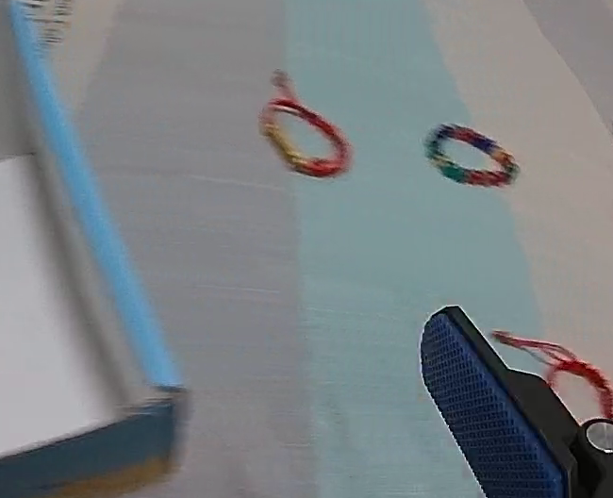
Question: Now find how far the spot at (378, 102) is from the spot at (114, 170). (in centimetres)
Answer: 21.0cm.

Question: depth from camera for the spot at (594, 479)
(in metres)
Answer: 0.073m.

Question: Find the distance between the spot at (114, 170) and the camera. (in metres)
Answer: 0.351m.

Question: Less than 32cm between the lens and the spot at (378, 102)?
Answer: No.

